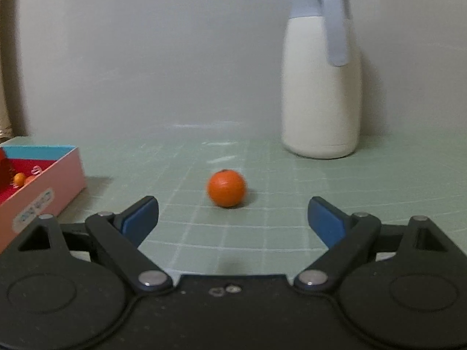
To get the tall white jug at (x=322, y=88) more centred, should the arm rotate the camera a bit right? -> yes
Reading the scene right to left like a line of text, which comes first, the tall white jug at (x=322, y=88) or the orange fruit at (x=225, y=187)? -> the tall white jug
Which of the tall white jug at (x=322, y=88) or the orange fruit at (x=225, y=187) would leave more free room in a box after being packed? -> the orange fruit
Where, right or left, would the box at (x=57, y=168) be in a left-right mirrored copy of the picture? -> right
